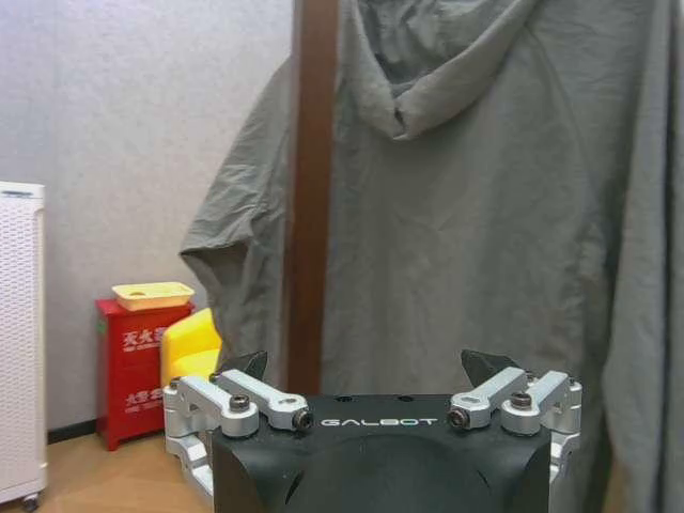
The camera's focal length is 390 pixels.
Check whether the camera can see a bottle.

No

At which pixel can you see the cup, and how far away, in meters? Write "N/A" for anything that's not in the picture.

N/A

